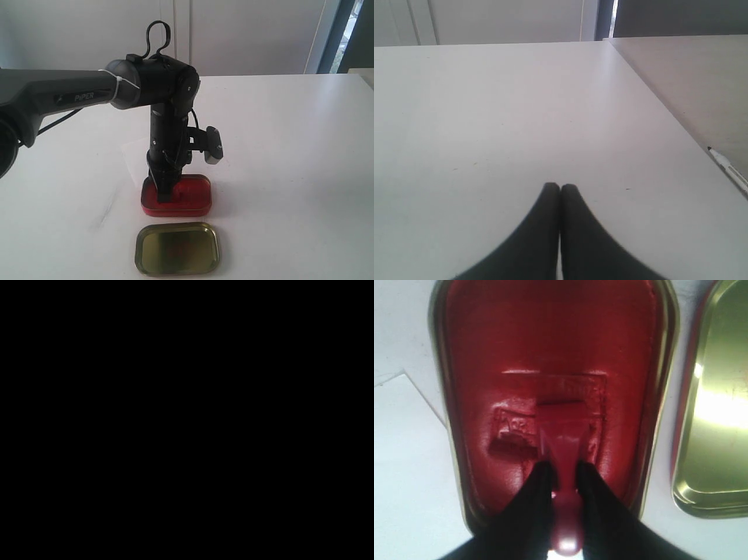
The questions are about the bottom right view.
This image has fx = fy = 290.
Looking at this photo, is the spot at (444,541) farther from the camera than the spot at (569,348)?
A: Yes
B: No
A
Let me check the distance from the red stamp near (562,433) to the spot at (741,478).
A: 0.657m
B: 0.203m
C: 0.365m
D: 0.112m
D
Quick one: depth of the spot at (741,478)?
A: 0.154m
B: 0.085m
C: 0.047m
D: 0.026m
A
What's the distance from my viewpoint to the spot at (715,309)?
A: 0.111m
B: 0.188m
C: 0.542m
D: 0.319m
A
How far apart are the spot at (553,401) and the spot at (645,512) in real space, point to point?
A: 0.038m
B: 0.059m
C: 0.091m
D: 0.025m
C
